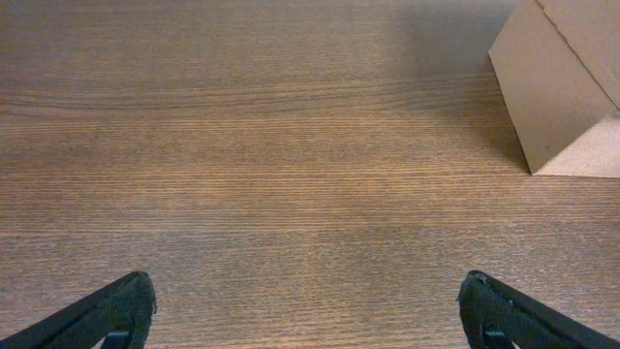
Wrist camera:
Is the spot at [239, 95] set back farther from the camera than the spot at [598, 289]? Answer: Yes
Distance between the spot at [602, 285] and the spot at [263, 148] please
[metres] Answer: 0.235 metres
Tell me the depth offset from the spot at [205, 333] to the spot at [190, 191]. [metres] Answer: 0.045 metres
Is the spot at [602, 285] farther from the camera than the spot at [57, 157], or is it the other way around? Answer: The spot at [57, 157]
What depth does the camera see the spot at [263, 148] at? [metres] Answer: 0.239 metres
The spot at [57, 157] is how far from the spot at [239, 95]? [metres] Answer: 0.144 metres
